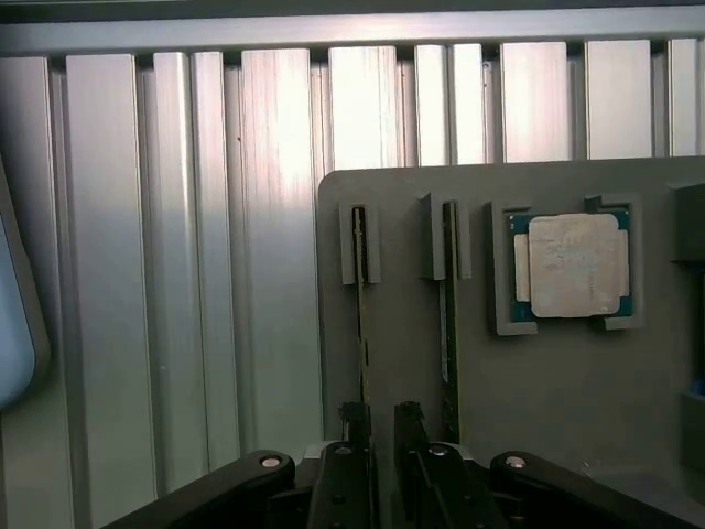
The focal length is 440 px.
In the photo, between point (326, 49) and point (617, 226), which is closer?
point (617, 226)

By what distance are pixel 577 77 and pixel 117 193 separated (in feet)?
0.725

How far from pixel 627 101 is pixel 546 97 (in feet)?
0.125

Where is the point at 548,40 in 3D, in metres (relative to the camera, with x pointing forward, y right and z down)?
(0.202, 0.092, -0.108)

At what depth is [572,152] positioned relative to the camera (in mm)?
201

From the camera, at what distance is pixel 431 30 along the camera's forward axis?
0.655 feet

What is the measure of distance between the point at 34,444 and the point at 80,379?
1.48 inches

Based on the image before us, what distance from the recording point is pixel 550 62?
200mm

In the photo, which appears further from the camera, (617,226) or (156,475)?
(156,475)

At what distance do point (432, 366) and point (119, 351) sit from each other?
5.65 inches

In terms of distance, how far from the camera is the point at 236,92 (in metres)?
0.203

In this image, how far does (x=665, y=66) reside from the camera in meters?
0.203

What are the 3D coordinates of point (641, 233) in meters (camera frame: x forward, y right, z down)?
(0.183, 0.124, -0.016)

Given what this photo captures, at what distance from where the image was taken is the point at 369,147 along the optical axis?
7.86 inches

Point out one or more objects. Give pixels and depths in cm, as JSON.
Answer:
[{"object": "ram", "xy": [360, 299], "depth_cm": 17.4}, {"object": "grey holder", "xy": [551, 386], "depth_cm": 19.6}, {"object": "CPU chip", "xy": [573, 266], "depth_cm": 18.1}]

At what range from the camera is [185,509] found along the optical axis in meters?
0.080

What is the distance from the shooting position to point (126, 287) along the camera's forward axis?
0.198 m
